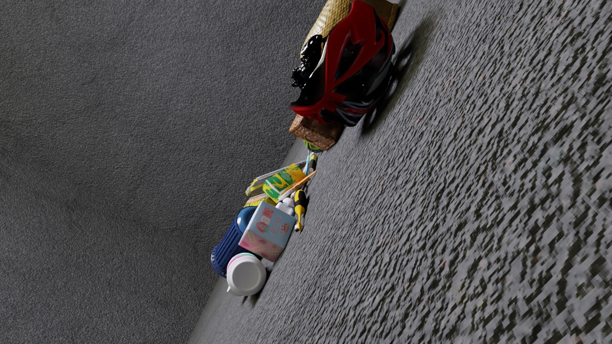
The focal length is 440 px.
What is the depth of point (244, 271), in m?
1.01
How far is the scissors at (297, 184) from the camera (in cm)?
115.5
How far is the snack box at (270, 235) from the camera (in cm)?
102.2
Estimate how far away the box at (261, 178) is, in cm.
140.0
